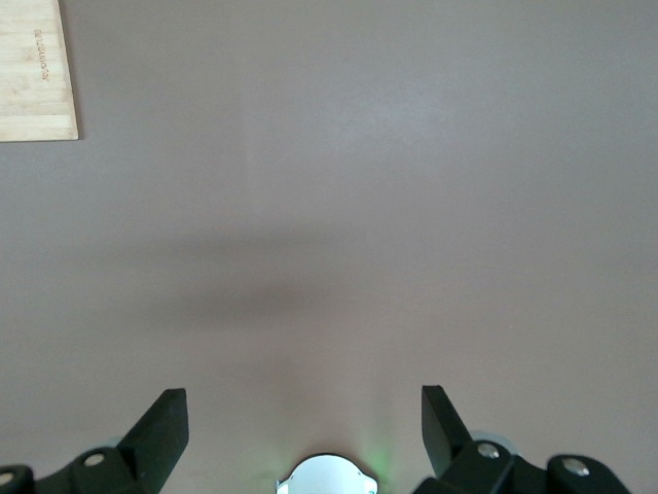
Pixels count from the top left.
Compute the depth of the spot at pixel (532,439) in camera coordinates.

From the viewpoint of this photo, the spot at pixel (532,439) is 28.8 inches away.

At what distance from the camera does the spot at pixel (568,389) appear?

The camera is separated from the spot at pixel (568,389) by 28.0 inches.

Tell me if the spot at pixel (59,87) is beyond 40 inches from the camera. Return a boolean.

False

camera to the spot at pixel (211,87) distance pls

The spot at pixel (211,87) has a depth from the camera of 23.9 inches.

